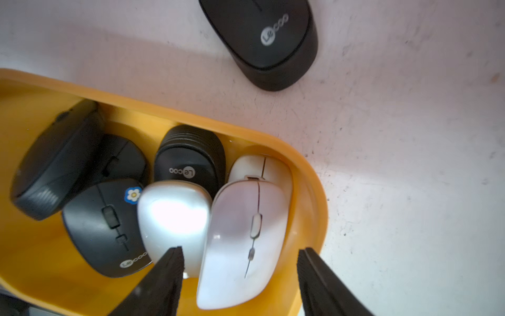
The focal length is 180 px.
- If you stuck a marker halfway between the black mouse at 99,214 and the white mouse at 246,232, which side of the marker would the black mouse at 99,214 be on, right or left? Answer in JSON.
- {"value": "left"}
- Sweeping across the image from its left edge, which of the white mouse at 246,232 or the black mouse at 99,214 would the gripper draw level with first? Answer in JSON.
- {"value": "the black mouse"}
